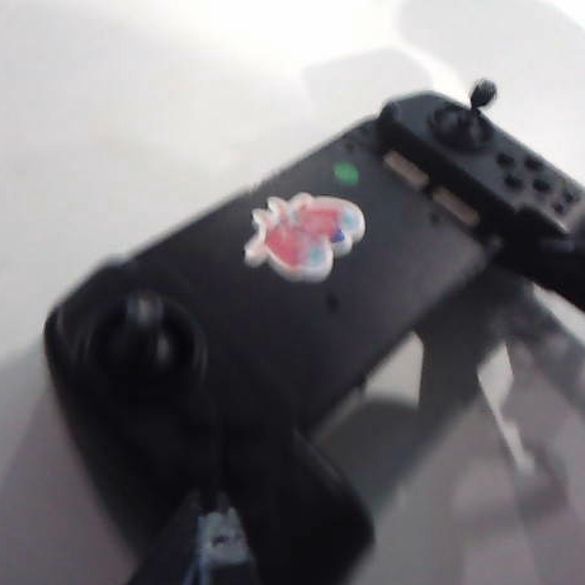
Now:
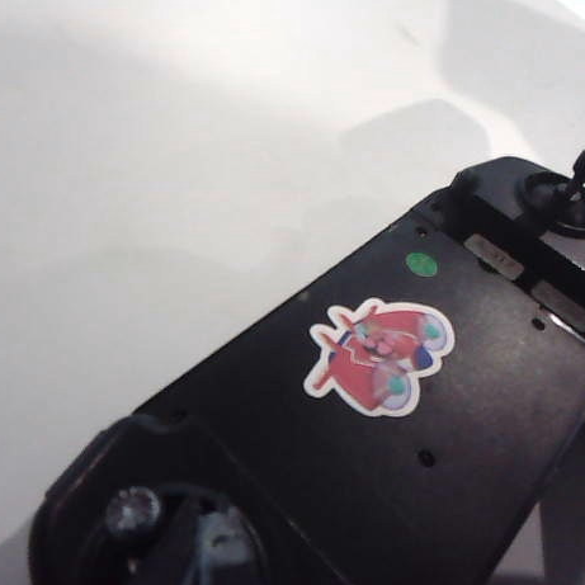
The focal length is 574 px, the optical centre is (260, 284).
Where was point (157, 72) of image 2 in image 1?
[145, 9]
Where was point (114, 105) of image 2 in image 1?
[106, 33]
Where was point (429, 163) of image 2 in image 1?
[373, 99]
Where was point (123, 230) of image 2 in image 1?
[108, 129]
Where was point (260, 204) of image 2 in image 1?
[223, 120]
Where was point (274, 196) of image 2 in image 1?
[235, 114]
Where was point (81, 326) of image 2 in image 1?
[71, 195]
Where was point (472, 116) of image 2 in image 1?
[419, 64]
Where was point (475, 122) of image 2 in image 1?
[420, 69]
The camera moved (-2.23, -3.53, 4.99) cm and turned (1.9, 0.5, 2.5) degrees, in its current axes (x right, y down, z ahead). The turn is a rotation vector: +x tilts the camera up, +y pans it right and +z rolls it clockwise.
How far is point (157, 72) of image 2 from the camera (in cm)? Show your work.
In image 1: (145, 9)
Lens distortion: small
With the camera's turn undone = (145, 9) rotated by (-1.9, -0.5, -2.5) degrees = (130, 37)
Disparity in y = 37 − 72 = -35 px
Pixels from centre = 37 − 284 = -247 px
Depth = (focal length × move down − pixels from centre × move ahead) / disparity = (574 × (-3.53) − (-247) × 4.99) / (-35) = (-2026.22 − (-1232.53)) / (-35) = -793.69 / (-35) = 22.7 cm
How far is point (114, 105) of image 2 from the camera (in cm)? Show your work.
In image 1: (106, 33)
Lens distortion: small
With the camera's turn undone = (106, 33) rotated by (-1.9, -0.5, -2.5) degrees = (92, 62)
Disparity in y = 62 − 105 = -43 px
Pixels from centre = 62 − 284 = -222 px
Depth = (focal length × move down − pixels from centre × move ahead) / disparity = (574 × (-3.53) − (-222) × 4.99) / (-43) = (-2026.22 − (-1107.78)) / (-43) = -918.44 / (-43) = 21.4 cm
